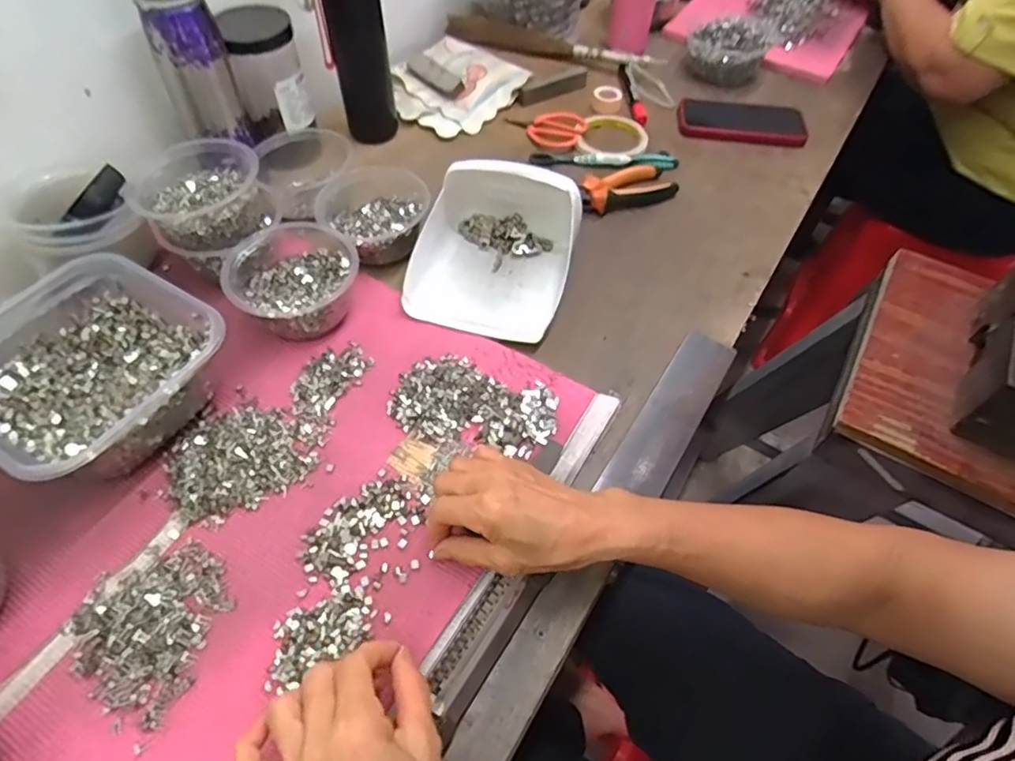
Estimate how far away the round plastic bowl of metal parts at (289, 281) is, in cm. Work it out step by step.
Edge pixels: (219, 278), (356, 278)
True size across the line of sight ≈ 13.0 cm
Apparent size = 356 - 219 = 137 px
Focal length ≈ 580 px
Distance = focal length × true size / apparent size = 580 × 13.0 / 137 = 55.0 cm
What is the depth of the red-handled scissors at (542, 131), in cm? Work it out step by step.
Edge pixels: (508, 122), (587, 122)
True size across the line of sight ≈ 10.3 cm
Apparent size = 587 - 508 = 79 px
Distance = focal length × true size / apparent size = 580 × 10.3 / 79 = 75.6 cm
